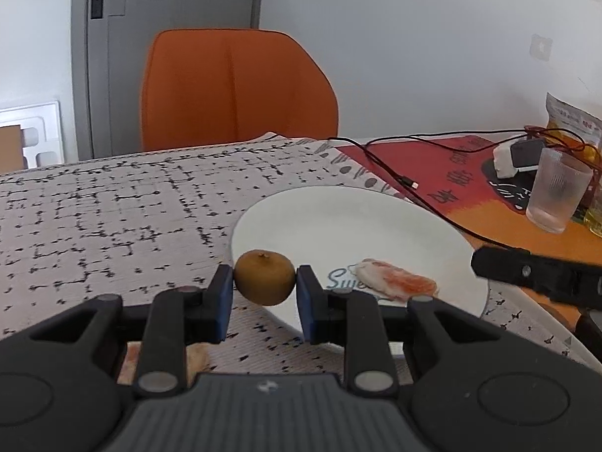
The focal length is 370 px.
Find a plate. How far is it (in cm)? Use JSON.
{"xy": [324, 227], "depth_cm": 33.7}
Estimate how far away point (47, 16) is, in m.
1.228
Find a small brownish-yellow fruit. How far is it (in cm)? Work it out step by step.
Pixel: (263, 274)
Opposite edges: (264, 250), (264, 306)
Span in the image = 306 - 250 = 56 px
Physical span ≈ 2.2 cm
Distance = focal length × physical span / span in the image = 370 × 2.2 / 56 = 14.5 cm
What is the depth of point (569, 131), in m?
0.498
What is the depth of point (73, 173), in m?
0.417
